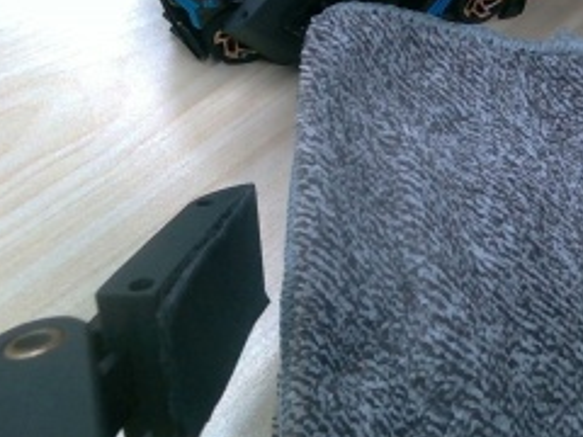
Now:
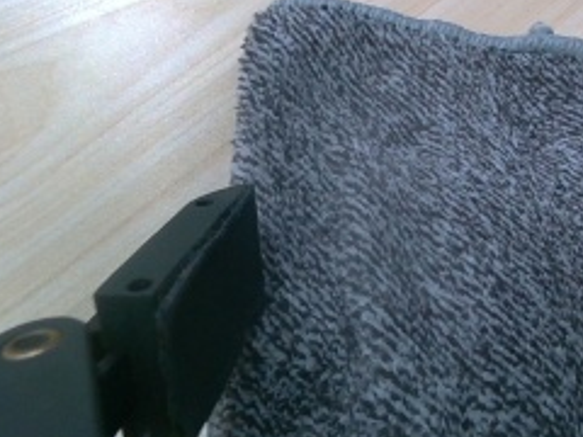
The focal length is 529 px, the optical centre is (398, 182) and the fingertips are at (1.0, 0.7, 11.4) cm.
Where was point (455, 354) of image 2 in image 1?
[500, 306]
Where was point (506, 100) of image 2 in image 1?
[535, 96]
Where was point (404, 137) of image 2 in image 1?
[446, 126]
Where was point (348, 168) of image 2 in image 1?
[400, 149]
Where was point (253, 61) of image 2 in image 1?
[316, 56]
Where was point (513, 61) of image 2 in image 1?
[542, 62]
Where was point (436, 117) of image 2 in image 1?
[474, 109]
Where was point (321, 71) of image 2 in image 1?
[373, 67]
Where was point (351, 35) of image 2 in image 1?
[398, 36]
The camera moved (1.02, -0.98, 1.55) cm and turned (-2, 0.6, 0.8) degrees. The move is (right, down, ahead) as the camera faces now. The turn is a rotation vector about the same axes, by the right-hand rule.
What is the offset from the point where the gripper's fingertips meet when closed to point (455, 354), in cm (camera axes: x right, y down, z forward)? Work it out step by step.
Match in image 1: (500, 306)
Lens distortion: small
Without the rotation = (500, 306) rotated by (2, -0.6, -0.8) degrees = (495, 285)
Parallax in y = 285 − 354 = -69 px
Pixels from centre = 285 − 182 = 103 px
Depth = (focal length × move down − pixels from centre × move ahead) ÷ parallax = (529 × (-0.98) − 103 × 1.55) ÷ (-69) = (-518.42 − 159.65) ÷ (-69) = -678.07 ÷ (-69) = 9.8 cm
Right of the camera = (x − centre x) × depth ÷ focal length = (455 − 398) × 9.8 ÷ 529 = 1.1 cm
Down from the camera = (y − centre y) × depth ÷ focal length = (354 − 182) × 9.8 ÷ 529 = 3.2 cm
From the fingertips = (right, down, depth) − fingertips = (1.1, 3.2, 9.8) − (1.0, 0.7, 11.4) = (0.1, 2.5, -1.6) cm
Between the fingers? no
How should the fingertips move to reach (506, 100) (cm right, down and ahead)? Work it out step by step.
Match in image 1: (535, 96)
Lens distortion: small
Without the rotation = (535, 96) rotated by (2, -0.6, -0.8) degrees = (529, 75)
Parallax in y = 75 − 100 = -25 px
Pixels from centre = 75 − 182 = -107 px
Depth = (focal length × move down − pixels from centre × move ahead) ÷ parallax = (529 × (-0.98) − (-107) × 1.55) ÷ (-25) = (-518.42 − (-165.85)) ÷ (-25) = -352.57 ÷ (-25) = 14.1 cm
Right of the camera = (x − centre x) × depth ÷ focal length = (506 − 398) × 14.1 ÷ 529 = 2.9 cm
Down from the camera = (y − centre y) × depth ÷ focal length = (100 − 182) × 14.1 ÷ 529 = -2.2 cm
From the fingertips = (right, down, depth) − fingertips = (2.9, -2.2, 14.1) − (1.0, 0.7, 11.4) = (1.9, -2.9, 2.7) cm
Between the fingers? no
